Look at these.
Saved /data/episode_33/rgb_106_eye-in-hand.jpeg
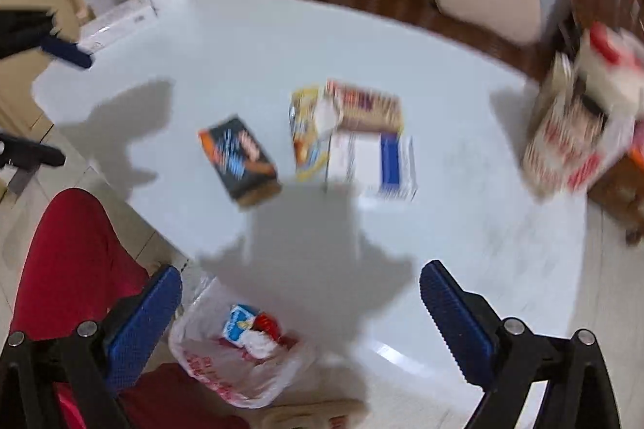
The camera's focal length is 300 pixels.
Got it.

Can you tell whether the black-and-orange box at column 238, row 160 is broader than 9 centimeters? Nope.
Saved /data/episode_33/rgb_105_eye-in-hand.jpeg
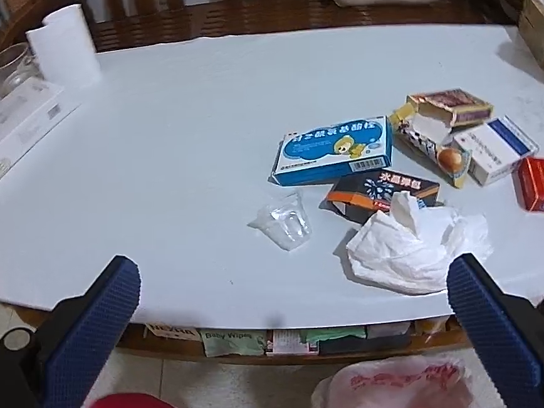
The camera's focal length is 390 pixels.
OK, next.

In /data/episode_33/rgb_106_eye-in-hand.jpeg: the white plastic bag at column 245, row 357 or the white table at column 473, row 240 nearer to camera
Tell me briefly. It's the white table.
